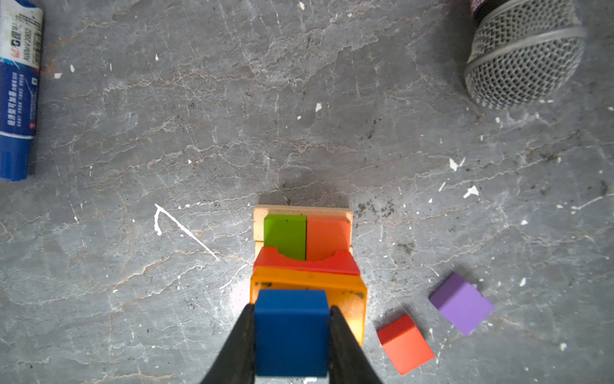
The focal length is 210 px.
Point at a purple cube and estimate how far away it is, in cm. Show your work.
Pixel: (461, 303)
Endpoints: (446, 318), (475, 288)
Size in the image = √((475 - 446)² + (318 - 288)²) = 42 px
True size ≈ 3.0 cm
Distance from the camera = focal length × true size / size in the image = 210 × 3.0 / 42 = 15.0 cm
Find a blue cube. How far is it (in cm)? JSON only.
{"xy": [292, 329], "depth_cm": 8.4}
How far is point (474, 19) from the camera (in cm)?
14.0
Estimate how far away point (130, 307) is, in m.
0.195
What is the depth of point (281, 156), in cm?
17.2
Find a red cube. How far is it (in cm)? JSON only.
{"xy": [405, 344], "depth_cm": 16.6}
